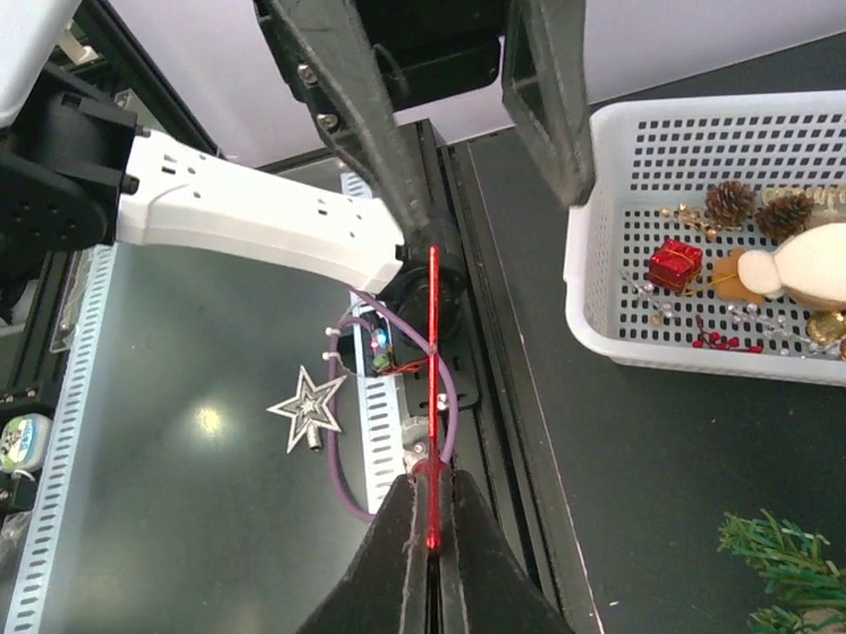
For grasp planning: is the width of the red gift box seen at 677,263 more than 100 millimeters?
no
Relative to the photo, should the red gift box seen at 677,263 be pushed down or up so it arrives at the star?
down
To reach the brown pine cone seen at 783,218 in this image, which way should the star go vertically?
up
Which way across the photo must the star be dragged so that it reaches the red gift box seen at 677,263? Answer right or left.
right
